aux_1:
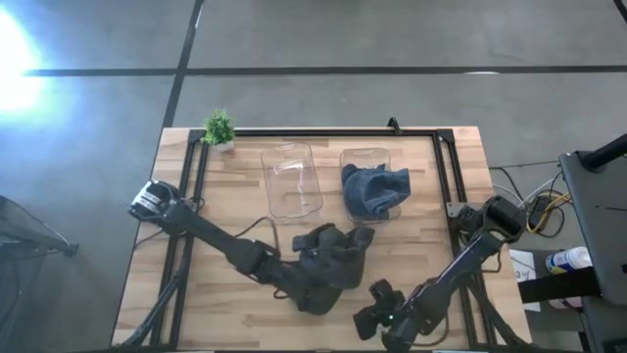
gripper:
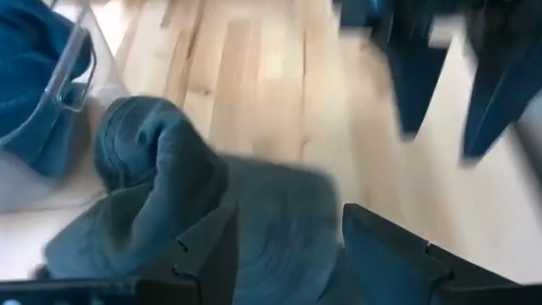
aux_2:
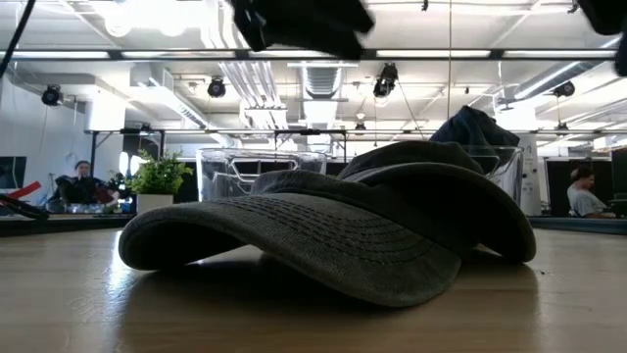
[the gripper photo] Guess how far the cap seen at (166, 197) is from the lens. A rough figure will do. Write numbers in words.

nineteen centimetres

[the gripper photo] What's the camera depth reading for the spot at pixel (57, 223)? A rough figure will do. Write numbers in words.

twenty-eight centimetres

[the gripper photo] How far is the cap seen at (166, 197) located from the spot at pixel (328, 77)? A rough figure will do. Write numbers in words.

twenty-four centimetres

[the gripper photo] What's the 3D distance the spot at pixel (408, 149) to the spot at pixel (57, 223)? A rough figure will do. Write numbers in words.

thirty-three centimetres

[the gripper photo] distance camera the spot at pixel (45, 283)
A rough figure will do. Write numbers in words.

three centimetres

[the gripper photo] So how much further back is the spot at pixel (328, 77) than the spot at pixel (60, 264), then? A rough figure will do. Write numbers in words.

seventeen centimetres

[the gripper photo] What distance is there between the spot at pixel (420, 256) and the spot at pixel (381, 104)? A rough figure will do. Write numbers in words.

twenty-nine centimetres

